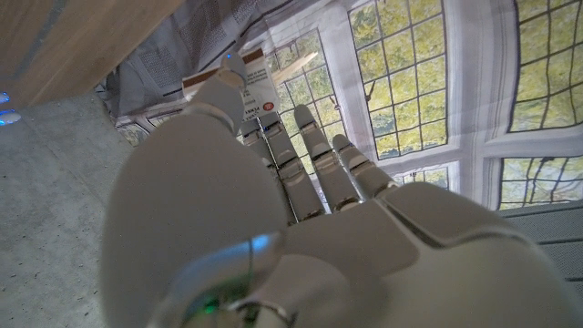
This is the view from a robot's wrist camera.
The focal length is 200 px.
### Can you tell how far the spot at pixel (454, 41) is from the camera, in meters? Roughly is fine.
0.40 m

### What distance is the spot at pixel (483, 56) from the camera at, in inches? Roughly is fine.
16 in

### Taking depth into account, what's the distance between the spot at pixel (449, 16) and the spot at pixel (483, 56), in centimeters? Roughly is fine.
10 cm

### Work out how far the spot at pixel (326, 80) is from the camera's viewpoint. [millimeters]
485 mm

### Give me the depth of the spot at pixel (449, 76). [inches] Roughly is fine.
17 in

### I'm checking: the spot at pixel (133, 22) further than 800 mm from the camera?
nope

